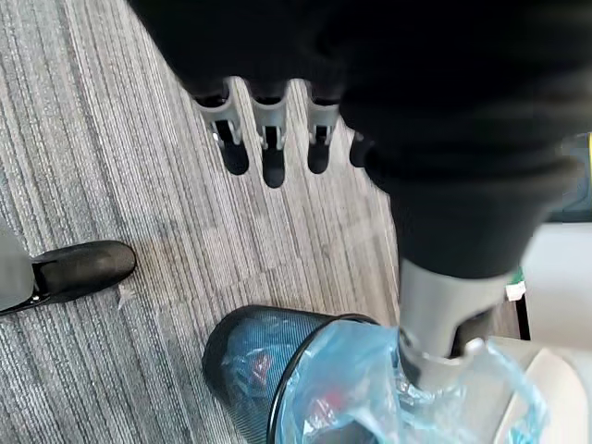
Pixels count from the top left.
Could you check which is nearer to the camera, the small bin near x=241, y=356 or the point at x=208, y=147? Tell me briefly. Going with the small bin near x=241, y=356.
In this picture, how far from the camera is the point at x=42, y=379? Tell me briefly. Looks like 13.8 inches.
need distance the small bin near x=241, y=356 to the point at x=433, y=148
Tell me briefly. About 15.8 inches apart.
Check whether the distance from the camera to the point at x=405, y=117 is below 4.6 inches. yep
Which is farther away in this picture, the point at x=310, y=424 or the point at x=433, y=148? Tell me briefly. The point at x=310, y=424 is further away.
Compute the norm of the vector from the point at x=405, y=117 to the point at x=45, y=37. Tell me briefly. About 21.7 inches, straight-line.
